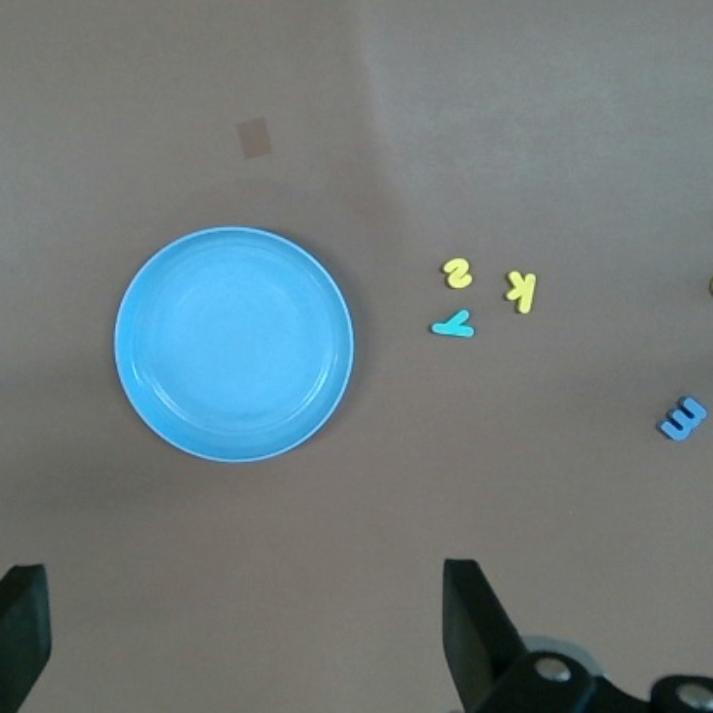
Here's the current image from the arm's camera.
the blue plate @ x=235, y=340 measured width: 7.7 in
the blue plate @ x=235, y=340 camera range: 22.5 in
